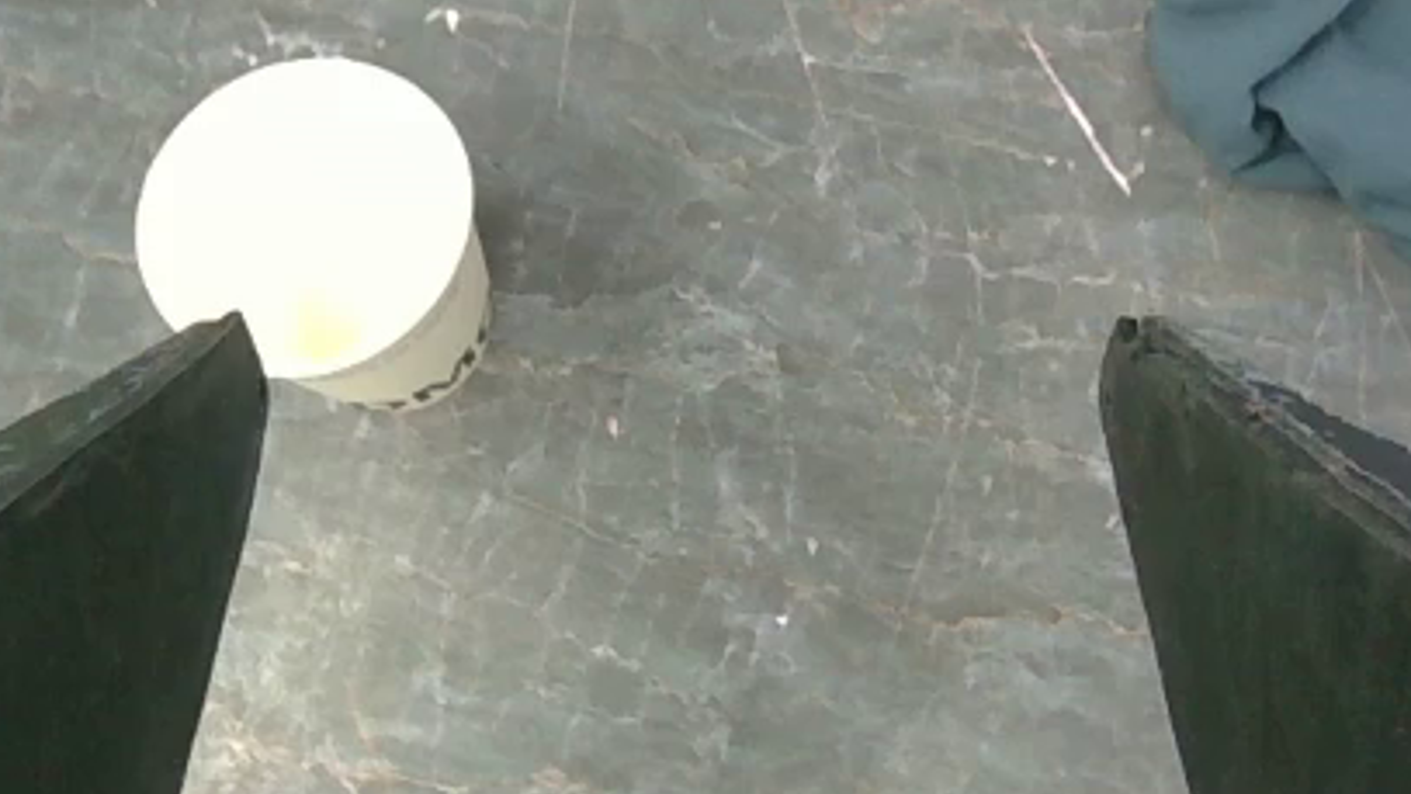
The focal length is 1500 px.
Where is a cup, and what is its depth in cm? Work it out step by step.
Position in the image: (306, 195)
Edges: (136, 234), (476, 234)
Size in pixels = 476 - 136 = 340 px
Actual size ≈ 8.9 cm
Depth = focal length × actual size / size in pixels = 1500 × 8.9 / 340 = 39.3 cm
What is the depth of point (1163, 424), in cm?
13.1
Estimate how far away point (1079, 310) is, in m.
0.486
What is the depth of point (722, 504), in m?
0.470
